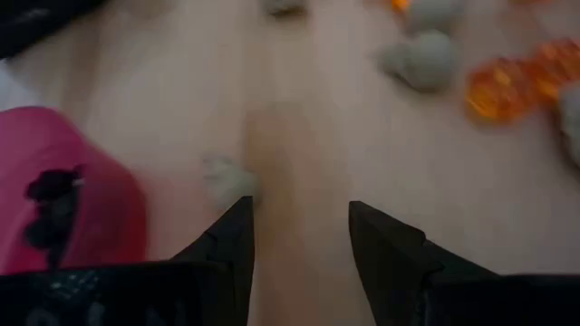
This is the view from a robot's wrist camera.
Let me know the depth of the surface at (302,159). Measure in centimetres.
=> 13.6
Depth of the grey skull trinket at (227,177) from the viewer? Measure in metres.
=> 0.123
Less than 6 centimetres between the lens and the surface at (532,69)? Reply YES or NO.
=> NO
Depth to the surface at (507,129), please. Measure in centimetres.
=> 11.5
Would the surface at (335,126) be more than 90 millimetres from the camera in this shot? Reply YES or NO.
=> YES
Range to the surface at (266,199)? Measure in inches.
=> 5.2
